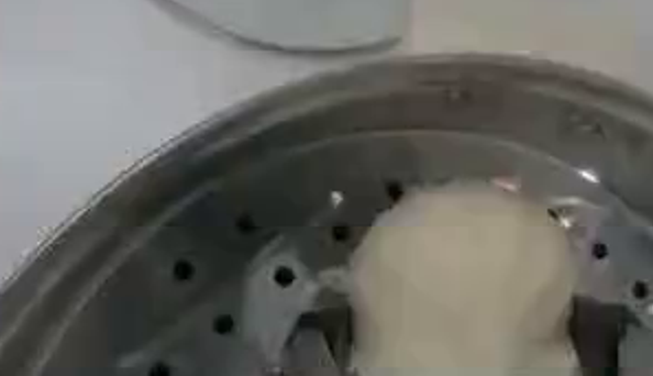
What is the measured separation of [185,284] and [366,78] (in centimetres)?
10.0

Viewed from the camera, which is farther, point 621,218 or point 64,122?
point 64,122

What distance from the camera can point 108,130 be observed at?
0.40m

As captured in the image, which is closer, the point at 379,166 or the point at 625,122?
the point at 625,122

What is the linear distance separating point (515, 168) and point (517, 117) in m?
0.04

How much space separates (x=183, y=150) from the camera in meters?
0.19

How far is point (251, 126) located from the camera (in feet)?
0.62

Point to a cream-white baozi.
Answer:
(458,280)

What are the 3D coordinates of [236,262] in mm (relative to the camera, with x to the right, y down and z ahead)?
(-29, 25, 250)

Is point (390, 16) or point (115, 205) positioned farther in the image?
point (390, 16)

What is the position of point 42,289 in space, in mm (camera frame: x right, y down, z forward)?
(-66, 23, 180)

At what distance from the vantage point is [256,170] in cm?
25.3

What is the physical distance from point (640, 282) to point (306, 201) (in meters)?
0.13

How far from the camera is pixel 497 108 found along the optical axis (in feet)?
0.73

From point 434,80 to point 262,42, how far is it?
23.1 centimetres

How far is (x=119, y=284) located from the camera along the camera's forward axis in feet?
0.80

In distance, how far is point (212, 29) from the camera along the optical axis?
0.41 m

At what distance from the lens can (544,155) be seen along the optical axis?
25.7cm
